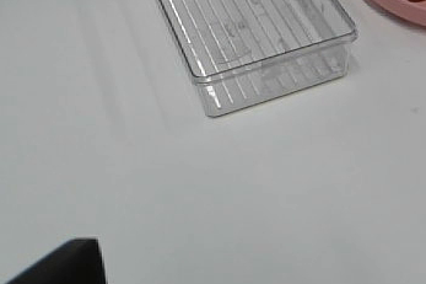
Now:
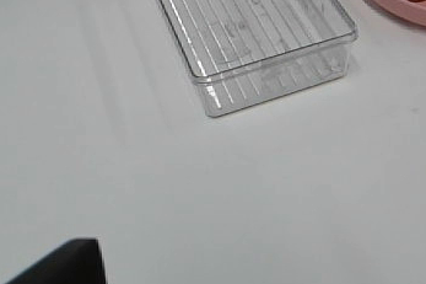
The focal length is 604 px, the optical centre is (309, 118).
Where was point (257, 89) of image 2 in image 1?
[256, 89]
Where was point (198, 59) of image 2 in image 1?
[197, 59]
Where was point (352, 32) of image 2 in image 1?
[352, 32]
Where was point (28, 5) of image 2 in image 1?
[27, 5]
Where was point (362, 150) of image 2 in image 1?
[362, 150]
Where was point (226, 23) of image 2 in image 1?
[226, 23]
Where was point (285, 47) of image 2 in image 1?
[285, 47]
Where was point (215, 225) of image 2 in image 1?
[215, 226]
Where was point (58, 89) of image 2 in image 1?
[57, 89]
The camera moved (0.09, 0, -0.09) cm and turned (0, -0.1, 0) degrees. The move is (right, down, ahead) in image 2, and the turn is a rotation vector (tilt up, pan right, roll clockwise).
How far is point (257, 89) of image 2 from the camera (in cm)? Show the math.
Same point in image 1: (256, 89)
Lens distortion: small
Corrected for the turn = (256, 89) rotated by (0, 0.1, 0) degrees = (257, 89)
Shift in x = 257 - 257 = 0 px, too small to triangulate
Depth ≈ 46.8 cm
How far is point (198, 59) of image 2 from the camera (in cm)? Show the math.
Same point in image 1: (197, 59)
Lens distortion: small
Corrected for the turn = (197, 59) rotated by (0, 0.1, 0) degrees = (198, 59)
Shift in x = 198 - 198 = 0 px, too small to triangulate
Depth ≈ 51.2 cm
